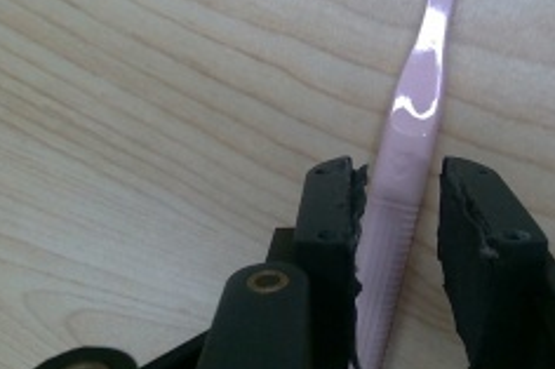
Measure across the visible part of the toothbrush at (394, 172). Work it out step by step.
Physical span ≈ 1.3 cm
Endpoints: (375, 168), (426, 179)
Apparent span = √((426 − 375)² + (179 − 168)²) = 52 px
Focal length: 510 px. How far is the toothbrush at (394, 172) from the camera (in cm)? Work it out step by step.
Distance from the camera = focal length × physical span ÷ apparent span = 510 × 1.3 ÷ 52 = 12.8 cm
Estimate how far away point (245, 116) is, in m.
0.14
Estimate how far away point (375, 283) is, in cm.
13.3
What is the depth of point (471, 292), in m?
0.08
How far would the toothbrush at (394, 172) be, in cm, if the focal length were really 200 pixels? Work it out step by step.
Distance from the camera = focal length × physical span ÷ apparent span = 200 × 1.3 ÷ 52 = 5.0 cm
